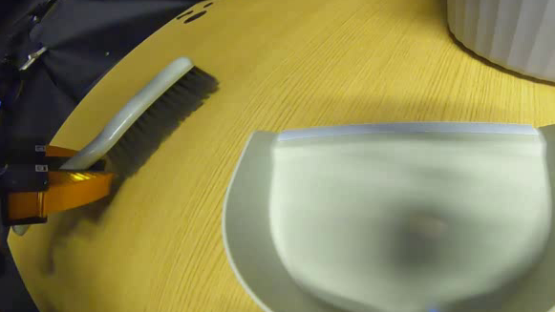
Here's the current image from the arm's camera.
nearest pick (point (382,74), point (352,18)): point (382,74)
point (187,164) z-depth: 26.6 cm
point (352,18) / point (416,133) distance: 22.5 cm
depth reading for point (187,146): 28.1 cm
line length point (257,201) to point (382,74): 15.4 cm
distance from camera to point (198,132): 28.6 cm
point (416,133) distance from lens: 16.8 cm
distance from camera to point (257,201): 18.8 cm
